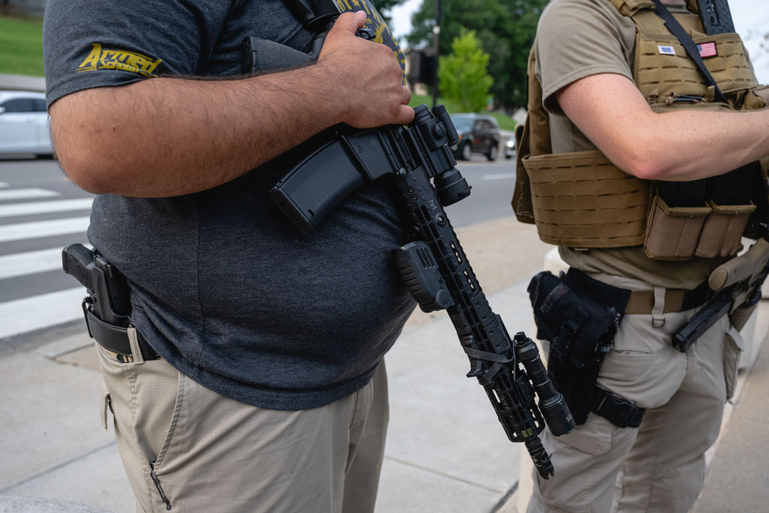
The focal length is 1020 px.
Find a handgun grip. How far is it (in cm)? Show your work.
Position in the image: (77, 263)
Edge pixels: (70, 244), (89, 291)
Span in pixels = sqrt((89 - 70)^2 + (291 - 244)^2) = 51 px
True span ≈ 6.5 cm
Distance = focal length * true span / span in pixels = 1020 * 6.5 / 51 = 130.0 cm
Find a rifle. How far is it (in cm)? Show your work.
Position in the image: (433, 255)
Edge pixels: (341, 126), (553, 471)
Span in pixels = sqrt((553 - 341)^2 + (471 - 126)^2) = 405 px
True span ≈ 53.6 cm
Distance = focal length * true span / span in pixels = 1020 * 53.6 / 405 = 135.0 cm
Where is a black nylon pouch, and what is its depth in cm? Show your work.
Position in the image: (575, 330)
Edge pixels: (572, 269), (580, 423)
Span in pixels = sqrt((580 - 572)^2 + (423 - 269)^2) = 154 px
True span ≈ 25.2 cm
Distance = focal length * true span / span in pixels = 1020 * 25.2 / 154 = 166.9 cm
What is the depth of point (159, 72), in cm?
112.9
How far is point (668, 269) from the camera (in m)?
1.662
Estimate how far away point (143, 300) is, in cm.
126.0
